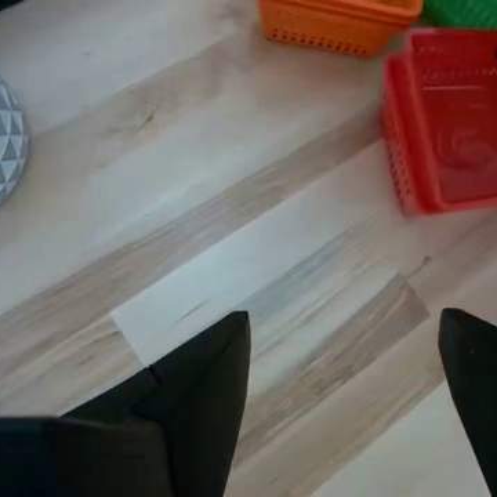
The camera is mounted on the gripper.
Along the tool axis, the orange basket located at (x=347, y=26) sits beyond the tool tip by 9.9 inches.
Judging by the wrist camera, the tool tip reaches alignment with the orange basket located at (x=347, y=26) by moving up.
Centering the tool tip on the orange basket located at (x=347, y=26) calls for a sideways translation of 0.8 inches to the right.
